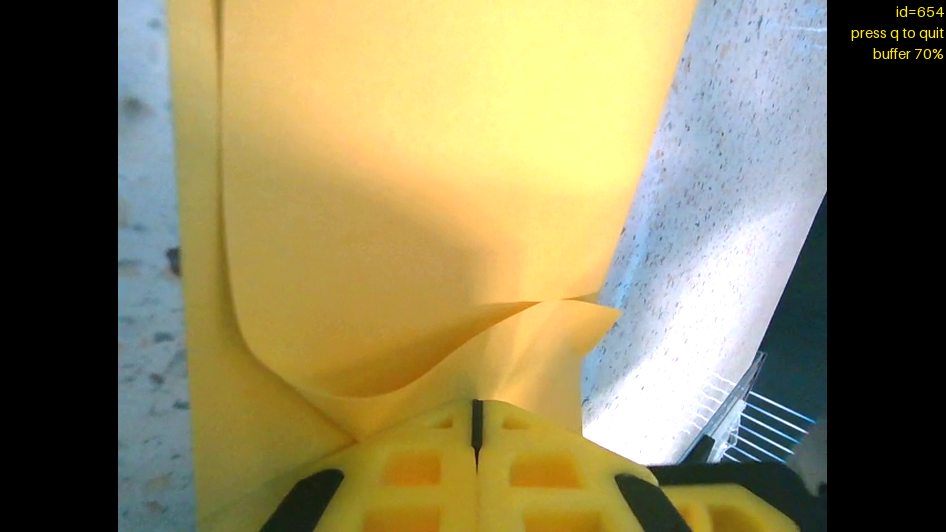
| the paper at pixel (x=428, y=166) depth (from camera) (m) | 0.064 |
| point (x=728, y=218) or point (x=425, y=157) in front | point (x=425, y=157) |
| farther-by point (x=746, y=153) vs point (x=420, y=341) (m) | 0.104 |
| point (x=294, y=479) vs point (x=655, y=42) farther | point (x=655, y=42) |
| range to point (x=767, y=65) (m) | 0.159 |
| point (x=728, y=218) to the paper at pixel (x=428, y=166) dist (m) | 0.182 |
